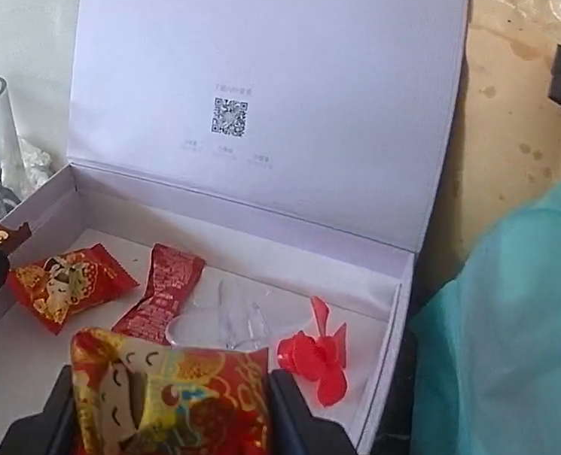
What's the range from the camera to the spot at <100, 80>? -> That's 260 mm.
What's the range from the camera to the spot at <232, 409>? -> That's 96 mm.
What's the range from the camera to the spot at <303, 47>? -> That's 222 mm.
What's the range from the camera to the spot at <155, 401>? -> That's 92 mm.
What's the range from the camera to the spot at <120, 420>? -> That's 89 mm.
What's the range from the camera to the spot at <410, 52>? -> That's 208 mm.
